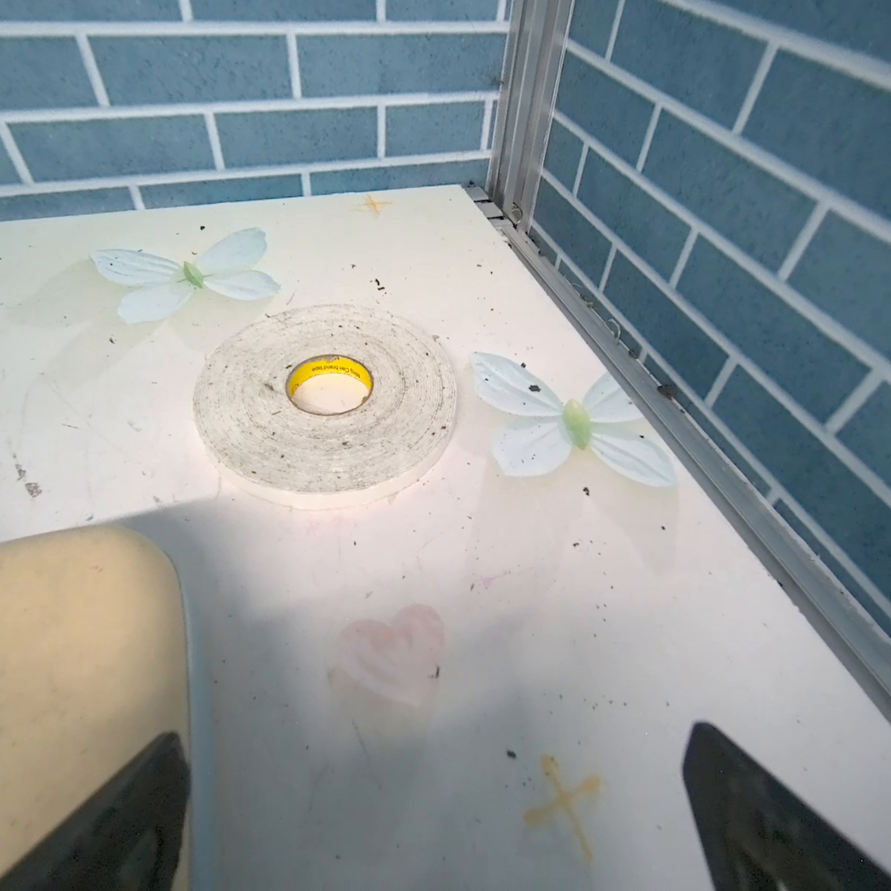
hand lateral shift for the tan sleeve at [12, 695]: 9.9 centimetres to the left
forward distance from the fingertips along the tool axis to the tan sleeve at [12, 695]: 2.0 centimetres
